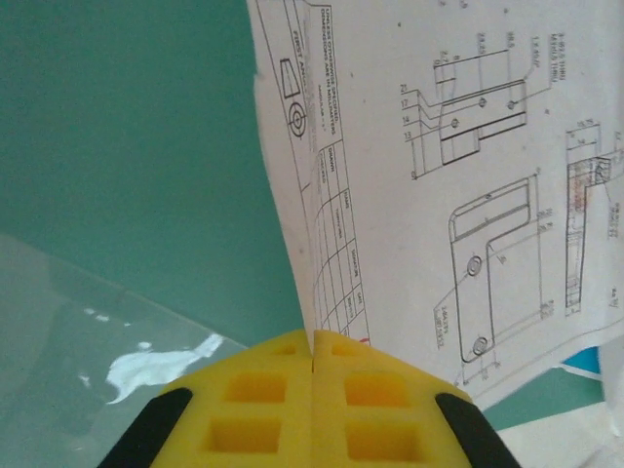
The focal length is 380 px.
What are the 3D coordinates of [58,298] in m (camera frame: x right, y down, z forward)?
(-0.082, 0.022, 0.123)

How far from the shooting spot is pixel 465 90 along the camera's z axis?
13.8cm

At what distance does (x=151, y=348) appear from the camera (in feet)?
0.45

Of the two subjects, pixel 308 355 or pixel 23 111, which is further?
pixel 23 111

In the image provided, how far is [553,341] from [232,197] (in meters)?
0.18

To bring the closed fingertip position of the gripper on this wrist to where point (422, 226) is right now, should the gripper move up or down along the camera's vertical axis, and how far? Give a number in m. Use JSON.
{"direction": "up", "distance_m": 0.032}

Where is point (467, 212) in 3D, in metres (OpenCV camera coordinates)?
(0.062, -0.008, 0.150)

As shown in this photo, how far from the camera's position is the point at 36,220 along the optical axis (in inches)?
4.52

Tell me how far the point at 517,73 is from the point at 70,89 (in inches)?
6.12

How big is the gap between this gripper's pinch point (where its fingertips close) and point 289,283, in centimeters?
5.5

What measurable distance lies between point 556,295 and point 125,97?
0.20m

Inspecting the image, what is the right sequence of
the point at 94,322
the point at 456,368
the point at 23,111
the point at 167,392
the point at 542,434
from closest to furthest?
the point at 167,392 → the point at 23,111 → the point at 94,322 → the point at 456,368 → the point at 542,434

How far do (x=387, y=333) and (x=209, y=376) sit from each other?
92 mm

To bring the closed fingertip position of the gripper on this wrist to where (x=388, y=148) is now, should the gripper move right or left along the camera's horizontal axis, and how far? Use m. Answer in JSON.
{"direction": "right", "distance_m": 0.025}

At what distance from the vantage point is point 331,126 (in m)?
0.12

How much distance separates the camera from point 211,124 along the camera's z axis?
0.407 feet

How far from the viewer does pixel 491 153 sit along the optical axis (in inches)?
5.86

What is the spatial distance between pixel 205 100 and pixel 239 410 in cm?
9.7

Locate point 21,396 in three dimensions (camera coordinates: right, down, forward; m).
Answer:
(-0.097, 0.055, 0.127)

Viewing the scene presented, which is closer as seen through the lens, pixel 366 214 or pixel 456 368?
pixel 366 214

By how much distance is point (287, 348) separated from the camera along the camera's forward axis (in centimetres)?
8.0

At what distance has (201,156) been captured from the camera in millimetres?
126

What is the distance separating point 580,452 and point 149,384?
0.27m

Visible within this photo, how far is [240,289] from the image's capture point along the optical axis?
0.14 meters

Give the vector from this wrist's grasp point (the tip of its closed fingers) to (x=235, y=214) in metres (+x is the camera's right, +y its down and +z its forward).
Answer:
(-0.027, -0.036, 0.039)

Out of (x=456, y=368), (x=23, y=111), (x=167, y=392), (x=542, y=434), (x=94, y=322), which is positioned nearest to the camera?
(x=167, y=392)

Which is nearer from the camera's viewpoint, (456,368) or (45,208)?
(45,208)
